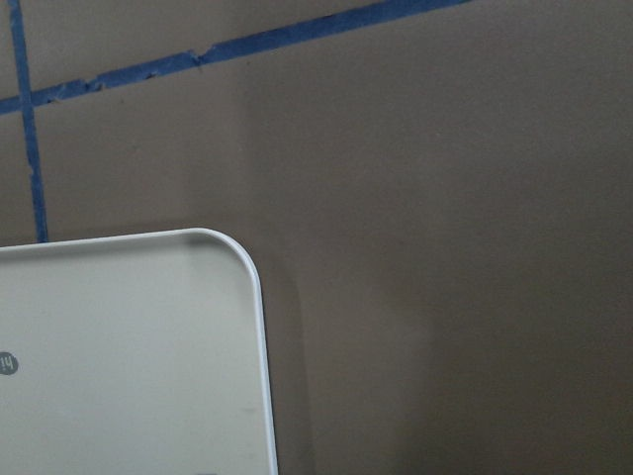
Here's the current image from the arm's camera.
In this photo, of the surface at 437,62 and the surface at 11,289, the more distant one is the surface at 11,289.
The distance separating the surface at 205,119 and the surface at 239,47 is roughly 4.3 centimetres.
Checking the surface at 288,232 against the surface at 478,140, the farther from the camera turns out to be the surface at 288,232.
In camera coordinates, the surface at 396,376 has a depth of 23.5 centimetres.
The range from the camera to the surface at 239,47 is 24.8 centimetres.
